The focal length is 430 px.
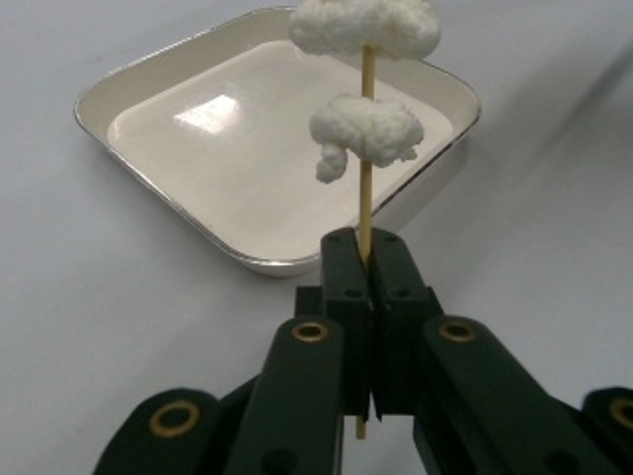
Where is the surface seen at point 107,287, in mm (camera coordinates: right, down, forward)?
(-77, 19, 157)

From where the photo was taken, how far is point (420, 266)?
168 millimetres

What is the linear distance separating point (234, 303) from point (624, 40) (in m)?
0.31

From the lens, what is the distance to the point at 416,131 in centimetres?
11.5

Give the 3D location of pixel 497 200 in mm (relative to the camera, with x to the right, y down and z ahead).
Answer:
(80, -16, 191)

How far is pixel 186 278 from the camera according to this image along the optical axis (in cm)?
16.1

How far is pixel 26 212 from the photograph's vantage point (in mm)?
177

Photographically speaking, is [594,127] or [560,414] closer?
[560,414]

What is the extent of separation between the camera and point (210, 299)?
6.10 inches

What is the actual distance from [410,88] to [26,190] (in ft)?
0.63

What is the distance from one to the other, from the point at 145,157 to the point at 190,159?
0.83 inches

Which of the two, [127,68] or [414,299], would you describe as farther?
[127,68]

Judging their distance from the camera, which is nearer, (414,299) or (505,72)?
(414,299)

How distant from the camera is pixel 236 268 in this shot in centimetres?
16.4

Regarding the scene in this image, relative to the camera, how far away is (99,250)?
0.548 feet

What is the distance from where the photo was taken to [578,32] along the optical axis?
0.956 ft

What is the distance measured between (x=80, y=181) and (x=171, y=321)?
0.285ft

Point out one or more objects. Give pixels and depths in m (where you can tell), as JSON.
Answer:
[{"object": "pale bench", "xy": [4, 297], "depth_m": 0.153}, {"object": "square white tray", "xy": [141, 84], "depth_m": 0.219}, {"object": "thin wooden skewer", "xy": [366, 192]}]
